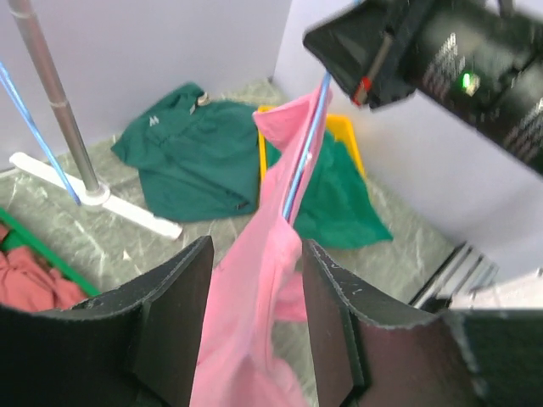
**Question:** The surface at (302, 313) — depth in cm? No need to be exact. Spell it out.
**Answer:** sixty-two centimetres

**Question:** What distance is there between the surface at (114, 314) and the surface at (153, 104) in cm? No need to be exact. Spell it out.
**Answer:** eighty-two centimetres

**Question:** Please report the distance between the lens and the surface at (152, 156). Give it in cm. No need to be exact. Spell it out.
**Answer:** seventy-four centimetres

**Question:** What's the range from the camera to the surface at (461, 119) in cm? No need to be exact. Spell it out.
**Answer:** twenty centimetres

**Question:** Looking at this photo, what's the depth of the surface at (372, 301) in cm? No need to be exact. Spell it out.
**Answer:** eight centimetres

